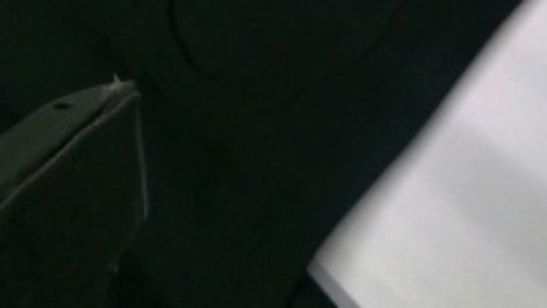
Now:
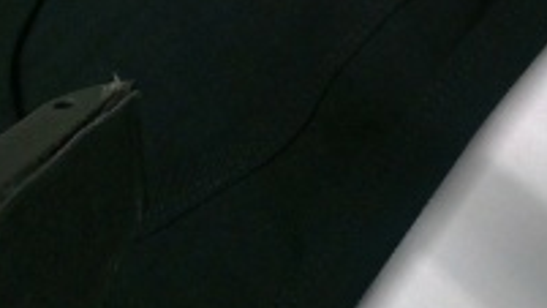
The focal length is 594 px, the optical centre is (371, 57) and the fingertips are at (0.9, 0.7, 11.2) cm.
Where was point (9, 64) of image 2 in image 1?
[166, 9]
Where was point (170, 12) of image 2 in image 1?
out of view
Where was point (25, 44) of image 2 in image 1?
out of view
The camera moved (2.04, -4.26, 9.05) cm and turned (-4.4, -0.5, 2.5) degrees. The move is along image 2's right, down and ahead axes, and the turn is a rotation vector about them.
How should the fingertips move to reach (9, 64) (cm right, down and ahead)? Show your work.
In image 1: (166, 9)
Lens distortion: small
Corrected for the turn = (166, 9) rotated by (4.4, 0.5, -2.5) degrees = (167, -28)
Disparity in x = 167 - 9 = 158 px
Pixels from centre = 167 - 371 = -204 px
Depth = (focal length * move right - pixels from centre * move ahead) / disparity = (594 * 2.04 - (-204) * 9.05) / 158 = (1211.76 - (-1846.2)) / 158 = 3057.96 / 158 = 19.4 cm
Right of the camera = (x - centre x) * depth / focal length = (9 - 371) * 19.4 / 594 = -11.8 cm
Down from the camera = (y - centre y) * depth / focal length = (64 - 57) * 19.4 / 594 = 0.2 cm
From the fingertips = (right, down, depth) - fingertips = (-11.8, 0.2, 19.4) - (0.9, 0.7, 11.2) = (-12.7, -0.5, 8.2) cm
Would closing now pinch that exact spot? no
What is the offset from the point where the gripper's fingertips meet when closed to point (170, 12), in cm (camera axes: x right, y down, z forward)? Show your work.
In image 1: out of view, so can't triangulate
Depth ≈ 18.0 cm
Right of the camera = (x - centre x) * depth / focal length = (170 - 371) * 18.0 / 594 = -6.1 cm
Down from the camera = (y - centre y) * depth / focal length = (12 - 57) * 18.0 / 594 = -1.4 cm
From the fingertips = (right, down, depth) - fingertips = (-6.1, -1.4, 18.0) - (0.9, 0.7, 11.2) = (-7.0, -2.1, 6.8) cm
Would closing now pinch that exact spot? no
